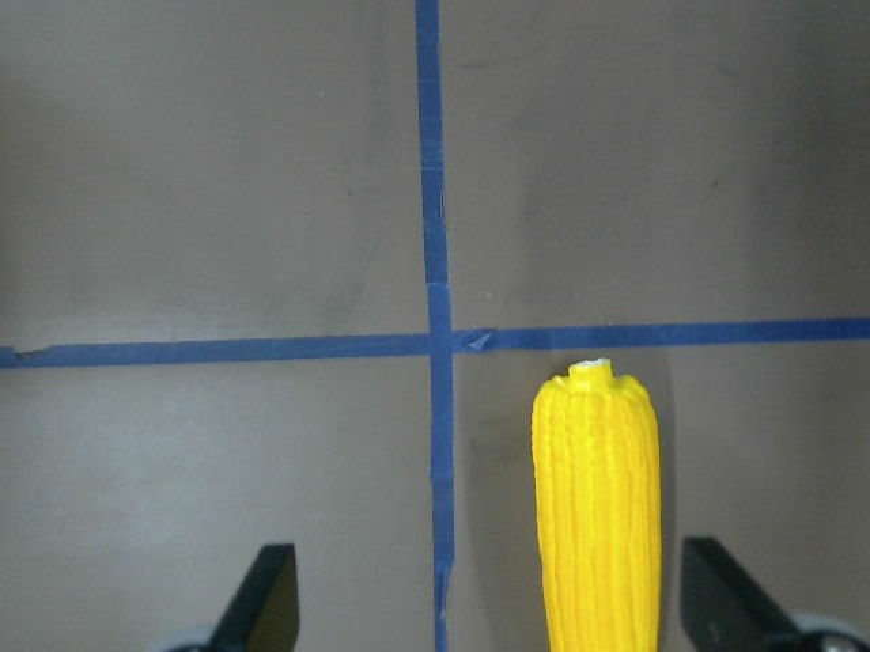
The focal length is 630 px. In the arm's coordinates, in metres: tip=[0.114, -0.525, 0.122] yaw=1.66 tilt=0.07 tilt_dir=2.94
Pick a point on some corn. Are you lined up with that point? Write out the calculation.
Corn: pixel (593, 417)
Spot straight below the gripper: (461, 446)
Error right in the picture ≈ 0.049 m
Error up in the picture ≈ 0.020 m
Picture right, in the arm's axes = (cos(yaw), sin(yaw)) = (cos(1.66), sin(1.66)) = (-0.089, 0.996)
Picture up, in the arm's axes = (-sin(yaw), cos(yaw)) = (-0.996, -0.089)
Move = error right · picture right + error up · picture up = 0.049 · (-0.089, 0.996) + 0.020 · (-0.996, -0.089) = (-0.024, 0.047) m
Target = tip + move = (0.114, -0.525) + (-0.024, 0.047) = (0.090, -0.478) m
Length of the move = √((-0.024)² + 0.047²) = 0.053 m
Lined up (within 0.02 m)? 0.053 ≥ 0.02, so no
